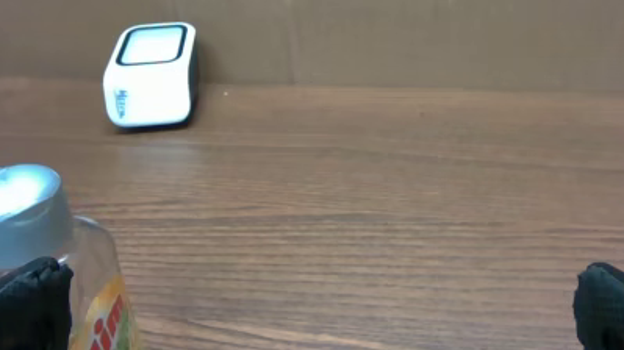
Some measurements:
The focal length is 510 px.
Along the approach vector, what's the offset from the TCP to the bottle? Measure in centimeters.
6.3 cm
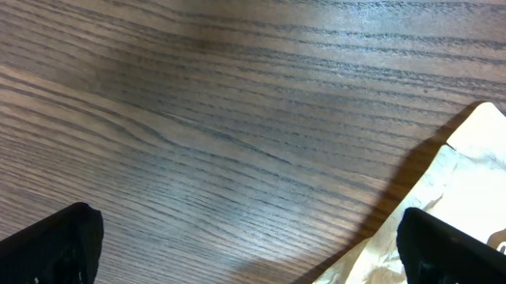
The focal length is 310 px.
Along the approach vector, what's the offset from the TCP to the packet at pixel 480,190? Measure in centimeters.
5.3 cm
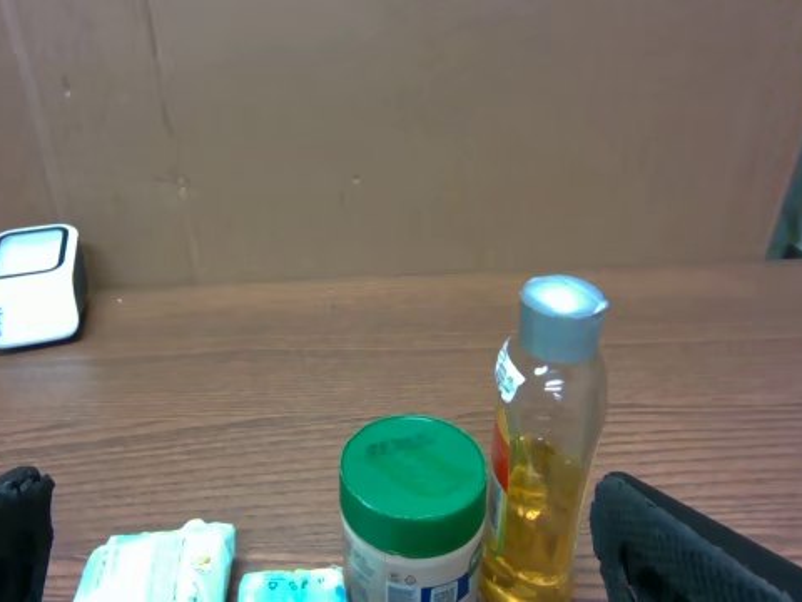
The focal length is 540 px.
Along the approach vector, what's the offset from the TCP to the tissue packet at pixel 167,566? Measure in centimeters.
10.9 cm
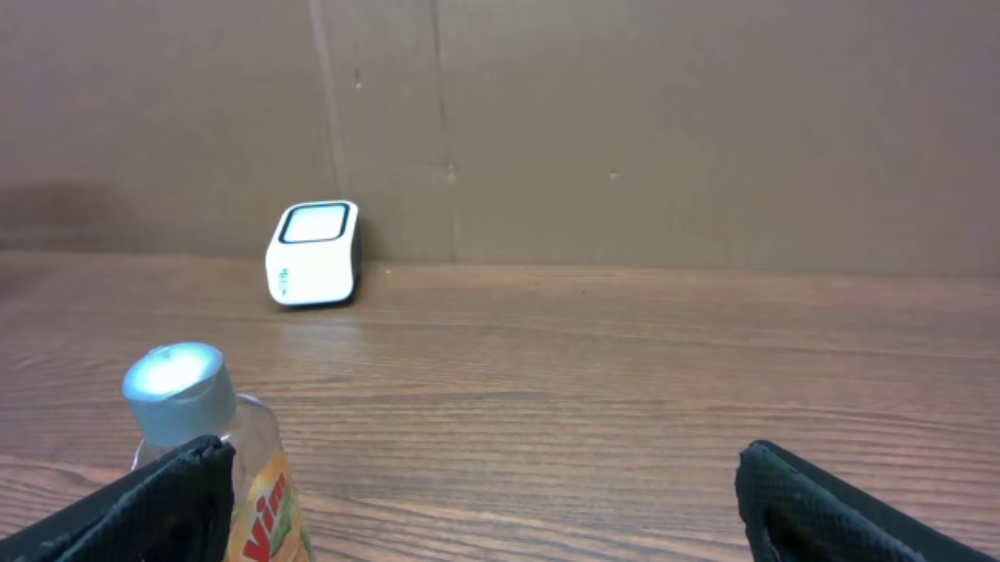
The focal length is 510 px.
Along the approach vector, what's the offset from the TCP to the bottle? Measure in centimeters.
6.3 cm
